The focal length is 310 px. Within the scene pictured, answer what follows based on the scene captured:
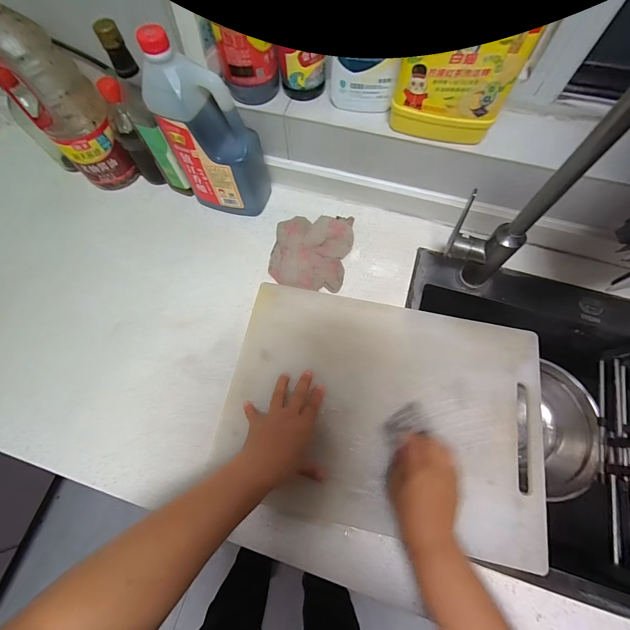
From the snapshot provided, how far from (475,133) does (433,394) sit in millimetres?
383

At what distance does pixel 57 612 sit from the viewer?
0.204 meters

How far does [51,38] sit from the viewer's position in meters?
0.449

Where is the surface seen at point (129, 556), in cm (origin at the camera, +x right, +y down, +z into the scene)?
(-14.4, 18.8, 23.8)

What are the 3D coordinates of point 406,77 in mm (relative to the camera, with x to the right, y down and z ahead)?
(120, -312, 401)

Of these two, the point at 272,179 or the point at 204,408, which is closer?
the point at 204,408

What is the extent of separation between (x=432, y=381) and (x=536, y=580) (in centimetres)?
26.2

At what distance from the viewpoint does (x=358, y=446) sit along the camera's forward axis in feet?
1.427

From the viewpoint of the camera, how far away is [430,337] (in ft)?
1.589

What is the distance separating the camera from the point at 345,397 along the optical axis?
0.454m

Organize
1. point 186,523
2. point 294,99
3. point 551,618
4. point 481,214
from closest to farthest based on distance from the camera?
point 186,523, point 551,618, point 294,99, point 481,214

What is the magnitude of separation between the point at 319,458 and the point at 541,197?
1.402 feet

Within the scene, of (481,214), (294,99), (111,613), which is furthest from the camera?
(481,214)

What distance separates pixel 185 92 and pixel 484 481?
65.9cm

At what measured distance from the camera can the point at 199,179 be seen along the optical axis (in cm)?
51.6

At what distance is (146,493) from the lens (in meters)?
0.409

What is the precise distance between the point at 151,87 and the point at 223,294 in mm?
295

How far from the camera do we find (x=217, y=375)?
473mm

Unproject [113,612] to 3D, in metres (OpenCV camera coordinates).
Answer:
(-0.146, 0.216, 0.222)

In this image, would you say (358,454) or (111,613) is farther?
(358,454)

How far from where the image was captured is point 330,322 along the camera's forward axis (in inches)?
19.12

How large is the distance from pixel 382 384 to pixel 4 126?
111.0 centimetres

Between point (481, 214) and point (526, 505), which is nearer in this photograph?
point (526, 505)
